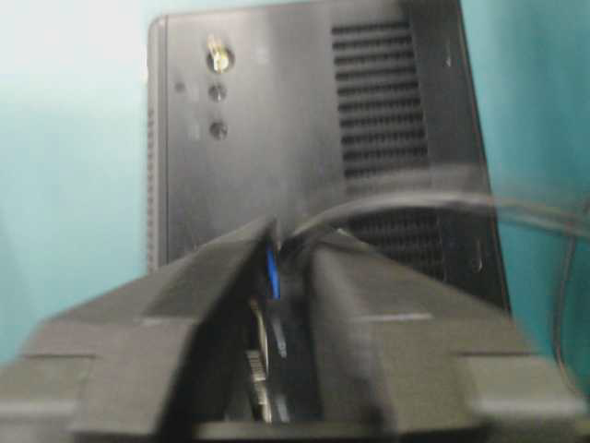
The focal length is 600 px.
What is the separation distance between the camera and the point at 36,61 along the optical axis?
0.407 metres

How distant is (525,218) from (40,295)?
30.4 centimetres

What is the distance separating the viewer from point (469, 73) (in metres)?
0.207

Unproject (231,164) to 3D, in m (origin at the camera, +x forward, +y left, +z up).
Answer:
(0.202, 0.020, 0.022)

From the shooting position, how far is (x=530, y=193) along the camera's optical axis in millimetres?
376

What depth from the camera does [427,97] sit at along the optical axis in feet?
0.670

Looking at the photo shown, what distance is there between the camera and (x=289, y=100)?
0.207m

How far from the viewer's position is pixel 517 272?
0.366 m

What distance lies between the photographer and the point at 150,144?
8.21 inches

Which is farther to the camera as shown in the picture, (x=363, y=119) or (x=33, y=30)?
(x=33, y=30)

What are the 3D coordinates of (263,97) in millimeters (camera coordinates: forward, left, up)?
(207, 10, 46)

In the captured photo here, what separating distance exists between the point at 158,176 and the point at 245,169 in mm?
30

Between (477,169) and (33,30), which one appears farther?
(33,30)

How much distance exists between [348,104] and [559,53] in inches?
10.18

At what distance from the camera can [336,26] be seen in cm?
21.2

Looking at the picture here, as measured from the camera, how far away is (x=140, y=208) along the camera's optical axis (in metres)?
0.382

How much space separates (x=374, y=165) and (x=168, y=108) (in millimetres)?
74

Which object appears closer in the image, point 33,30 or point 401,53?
point 401,53

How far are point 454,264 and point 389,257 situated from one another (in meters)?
0.020

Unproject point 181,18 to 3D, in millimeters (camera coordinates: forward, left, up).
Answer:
(217, 40, 76)

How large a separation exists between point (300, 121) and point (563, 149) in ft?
0.806
